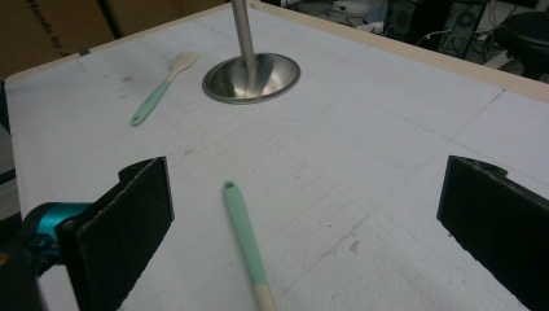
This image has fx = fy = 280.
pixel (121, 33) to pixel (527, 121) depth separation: 139.0 cm
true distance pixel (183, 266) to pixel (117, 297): 16.5 cm
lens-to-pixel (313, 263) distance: 20.9 cm
